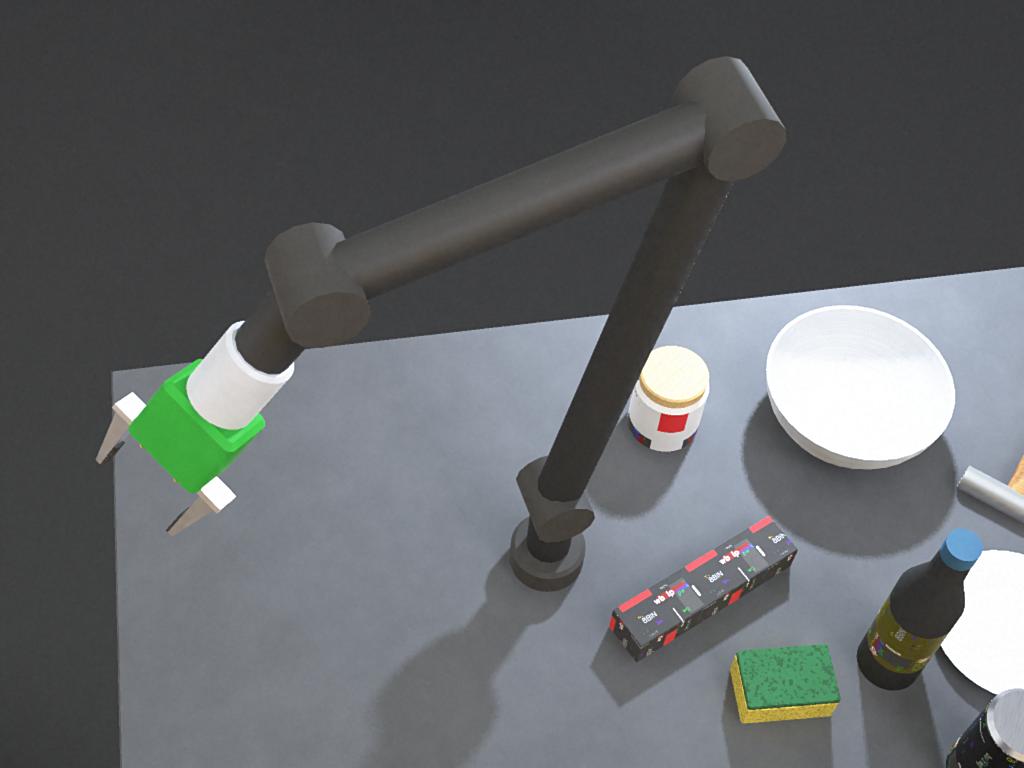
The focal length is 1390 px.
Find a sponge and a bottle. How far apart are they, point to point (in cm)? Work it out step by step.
Sponge: at (784, 683), depth: about 126.4 cm
Bottle: at (918, 614), depth: about 119.3 cm
Gap across the image: about 12.5 cm
Depth gap = 126.4 - 119.3 = 7.1 cm
Straight-line distance = sqrt(gap across the image^2 + depth gap^2) = sqrt(12.5^2 + 7.1^2) = 14.4 cm
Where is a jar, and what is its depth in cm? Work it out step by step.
Location: (668, 399)
Edge pixels: (653, 449), (683, 348)
Size in pixels = sqrt((683 - 653)^2 + (449 - 348)^2) = 105 px
Actual size: about 11.0 cm
Depth = focal length * actual size / size in pixels = 1390 * 11.0 / 105 = 145.6 cm
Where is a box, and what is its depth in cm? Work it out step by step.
Location: (702, 588)
Edge pixels: (620, 639), (785, 536)
Size in pixels = sqrt((785 - 620)^2 + (639 - 536)^2) = 195 px
Actual size: about 19.4 cm
Depth = focal length * actual size / size in pixels = 1390 * 19.4 / 195 = 138.3 cm
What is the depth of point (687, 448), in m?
1.451
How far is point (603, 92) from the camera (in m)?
3.014
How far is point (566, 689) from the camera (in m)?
1.292
